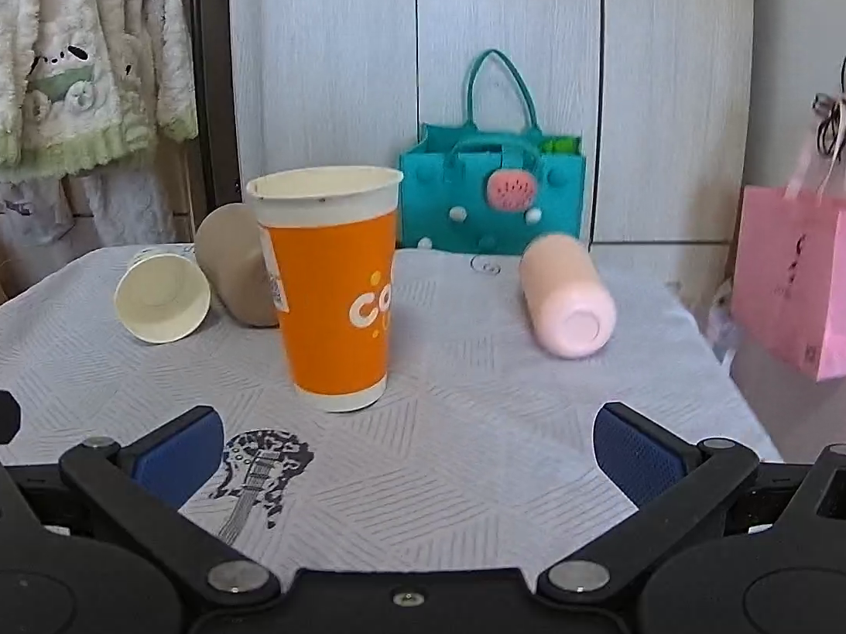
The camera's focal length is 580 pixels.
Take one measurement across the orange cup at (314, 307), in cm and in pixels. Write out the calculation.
True size ≈ 13.7 cm
Endpoints: (307, 400), (325, 167)
Size in the image = √((325 − 307)² + (400 − 167)²) = 234 px
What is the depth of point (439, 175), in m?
0.862
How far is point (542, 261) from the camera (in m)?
0.421
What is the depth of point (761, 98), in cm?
98.0
